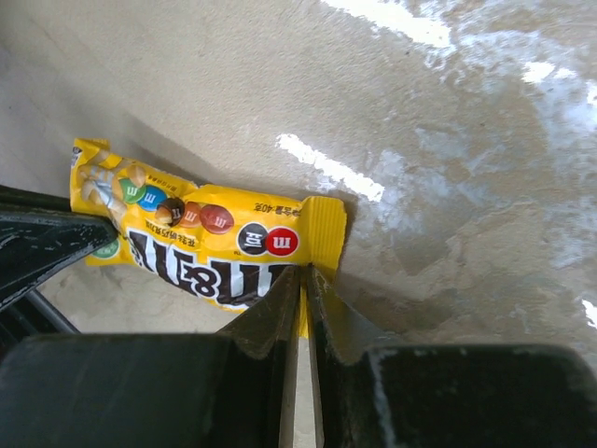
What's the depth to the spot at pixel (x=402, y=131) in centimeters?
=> 12.1 cm.
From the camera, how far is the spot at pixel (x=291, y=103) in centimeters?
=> 13.8 cm.
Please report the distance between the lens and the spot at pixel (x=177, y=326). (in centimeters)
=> 20.5 cm.
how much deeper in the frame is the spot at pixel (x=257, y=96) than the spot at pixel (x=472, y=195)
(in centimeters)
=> 2.9 cm.
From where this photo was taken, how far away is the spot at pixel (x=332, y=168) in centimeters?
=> 13.7 cm.
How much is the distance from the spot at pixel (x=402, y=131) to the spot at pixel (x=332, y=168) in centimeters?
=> 2.9 cm.
